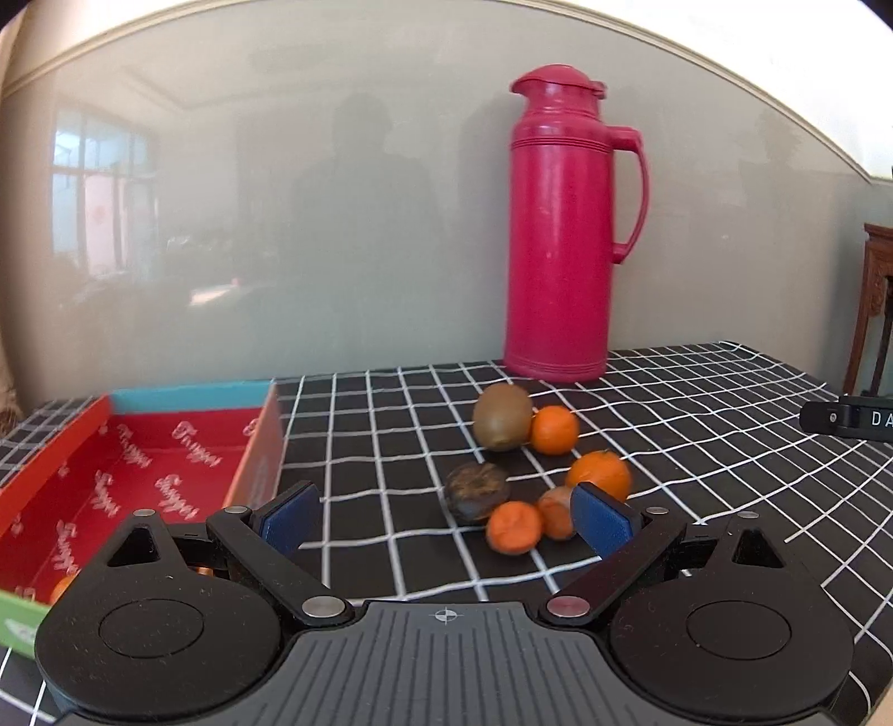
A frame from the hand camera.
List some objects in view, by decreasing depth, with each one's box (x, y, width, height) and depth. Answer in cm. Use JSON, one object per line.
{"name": "pink thermos jug", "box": [503, 65, 146, 317], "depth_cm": 43.0}
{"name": "brown round fruit", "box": [473, 383, 60, 69], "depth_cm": 31.3}
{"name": "orange fruit", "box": [530, 405, 49, 50], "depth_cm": 30.9}
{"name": "dark brown round fruit", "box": [444, 462, 66, 62], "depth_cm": 24.2}
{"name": "orange fruit", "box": [564, 451, 68, 51], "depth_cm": 23.8}
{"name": "brown round fruit", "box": [537, 486, 38, 55], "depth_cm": 22.2}
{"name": "orange fruit", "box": [486, 501, 57, 54], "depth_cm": 21.4}

